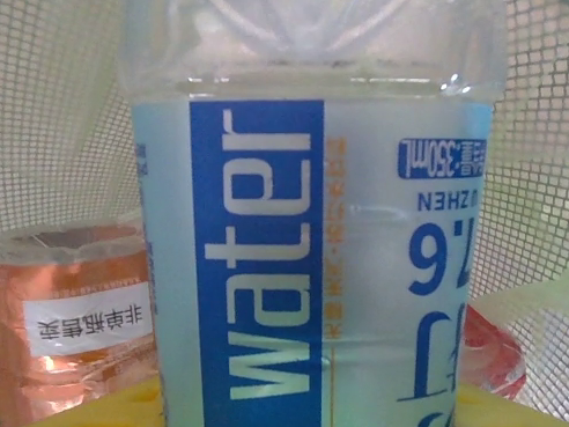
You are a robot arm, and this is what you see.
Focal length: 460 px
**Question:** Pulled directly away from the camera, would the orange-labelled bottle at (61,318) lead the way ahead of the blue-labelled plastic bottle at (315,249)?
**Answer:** yes

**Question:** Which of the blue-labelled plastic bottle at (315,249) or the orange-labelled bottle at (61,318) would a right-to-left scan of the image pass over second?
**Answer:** the orange-labelled bottle

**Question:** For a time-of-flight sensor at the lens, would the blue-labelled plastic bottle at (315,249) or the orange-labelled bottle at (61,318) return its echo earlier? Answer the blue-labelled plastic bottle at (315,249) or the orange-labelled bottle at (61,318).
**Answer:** the blue-labelled plastic bottle

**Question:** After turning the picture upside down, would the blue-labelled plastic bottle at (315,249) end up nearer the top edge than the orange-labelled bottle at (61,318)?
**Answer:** no

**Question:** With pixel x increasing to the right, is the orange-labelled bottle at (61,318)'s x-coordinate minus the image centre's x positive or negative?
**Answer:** negative

